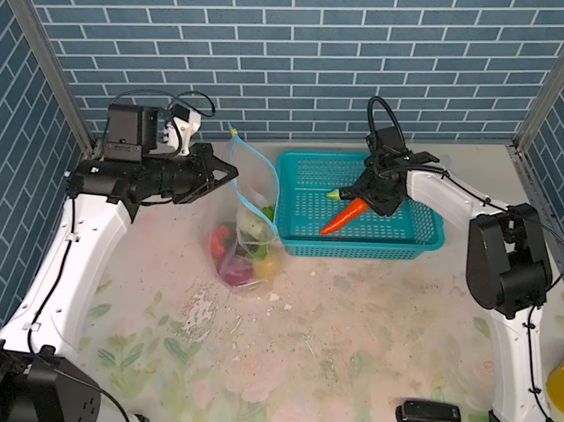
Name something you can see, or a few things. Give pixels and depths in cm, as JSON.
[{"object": "yellow potato toy", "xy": [269, 265], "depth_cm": 91.2}, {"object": "clear zip top bag", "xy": [251, 255], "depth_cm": 83.8}, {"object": "purple onion toy", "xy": [235, 270], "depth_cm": 91.8}, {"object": "black stapler", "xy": [414, 412], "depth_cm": 77.3}]
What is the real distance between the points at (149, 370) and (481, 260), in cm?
63.1
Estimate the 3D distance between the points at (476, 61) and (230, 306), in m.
0.795
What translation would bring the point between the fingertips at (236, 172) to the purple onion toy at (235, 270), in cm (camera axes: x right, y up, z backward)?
-1.9, -19.5, -15.5
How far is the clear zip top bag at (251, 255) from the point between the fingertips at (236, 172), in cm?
17.0
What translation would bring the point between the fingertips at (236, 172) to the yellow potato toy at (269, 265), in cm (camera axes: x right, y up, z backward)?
4.9, -18.2, -14.9
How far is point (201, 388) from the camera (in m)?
0.835
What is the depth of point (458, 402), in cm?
82.1
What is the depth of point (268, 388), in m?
0.835
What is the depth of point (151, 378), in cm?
84.7
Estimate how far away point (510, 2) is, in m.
0.969
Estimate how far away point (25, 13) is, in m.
0.951
